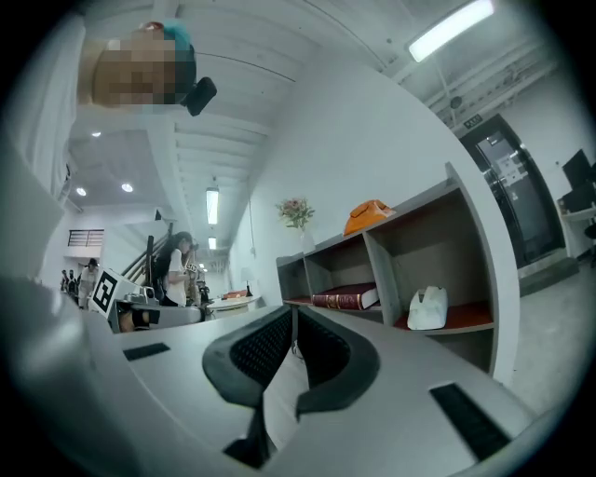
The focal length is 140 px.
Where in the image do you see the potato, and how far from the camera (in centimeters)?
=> potato not found
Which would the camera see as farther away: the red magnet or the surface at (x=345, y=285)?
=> not in this picture
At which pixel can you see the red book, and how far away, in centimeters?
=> (x=343, y=299), 39.1 cm
